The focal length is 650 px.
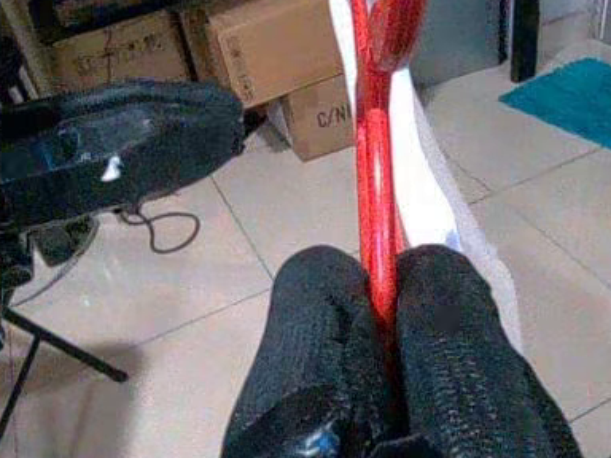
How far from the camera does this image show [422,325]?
72 millimetres

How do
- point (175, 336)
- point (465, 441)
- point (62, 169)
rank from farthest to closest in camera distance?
point (175, 336), point (62, 169), point (465, 441)

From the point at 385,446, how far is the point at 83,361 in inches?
47.83

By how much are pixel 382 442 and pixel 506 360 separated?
0.052 ft

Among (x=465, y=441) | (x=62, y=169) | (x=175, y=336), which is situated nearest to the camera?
(x=465, y=441)

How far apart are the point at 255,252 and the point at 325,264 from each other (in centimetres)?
125.9

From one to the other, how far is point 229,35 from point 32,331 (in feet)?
2.30

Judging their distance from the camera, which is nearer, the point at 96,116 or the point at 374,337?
the point at 374,337

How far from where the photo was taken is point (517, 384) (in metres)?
0.06

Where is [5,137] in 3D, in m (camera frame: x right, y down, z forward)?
(-0.079, -0.024, 0.172)

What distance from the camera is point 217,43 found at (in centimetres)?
139.3

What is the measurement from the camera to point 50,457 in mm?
1106

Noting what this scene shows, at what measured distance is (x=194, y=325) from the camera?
123.5cm

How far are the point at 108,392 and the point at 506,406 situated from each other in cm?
120.4

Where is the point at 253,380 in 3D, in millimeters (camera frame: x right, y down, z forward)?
(-6, 17, 72)

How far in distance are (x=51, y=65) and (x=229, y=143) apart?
1476mm

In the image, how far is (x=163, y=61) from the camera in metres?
1.58

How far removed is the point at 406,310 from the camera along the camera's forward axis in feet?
0.25

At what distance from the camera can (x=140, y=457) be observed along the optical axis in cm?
106.0

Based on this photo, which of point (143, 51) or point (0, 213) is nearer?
point (0, 213)

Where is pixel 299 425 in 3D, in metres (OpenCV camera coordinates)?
(0.000, 0.019, 0.063)

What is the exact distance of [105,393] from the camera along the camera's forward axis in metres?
1.17
